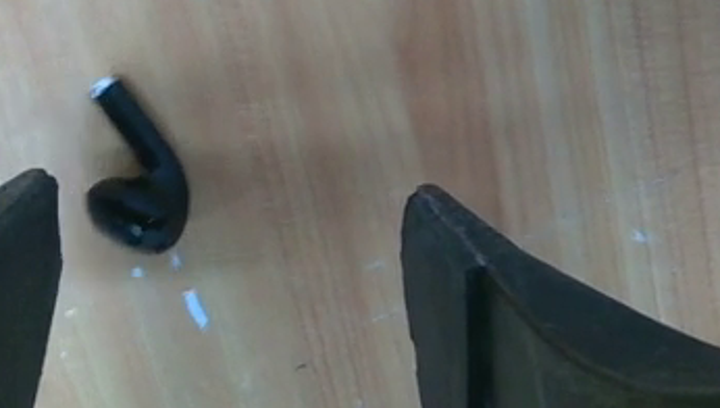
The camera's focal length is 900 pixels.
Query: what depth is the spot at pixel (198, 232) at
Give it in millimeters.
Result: 167 millimeters
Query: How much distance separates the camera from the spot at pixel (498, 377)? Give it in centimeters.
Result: 9.3 centimeters
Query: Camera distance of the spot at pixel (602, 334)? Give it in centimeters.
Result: 8.6 centimeters
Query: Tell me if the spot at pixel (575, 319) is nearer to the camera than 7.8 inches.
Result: Yes
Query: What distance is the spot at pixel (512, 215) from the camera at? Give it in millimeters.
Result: 170 millimeters
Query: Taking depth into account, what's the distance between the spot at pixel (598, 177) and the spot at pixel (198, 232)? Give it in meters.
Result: 0.074 meters
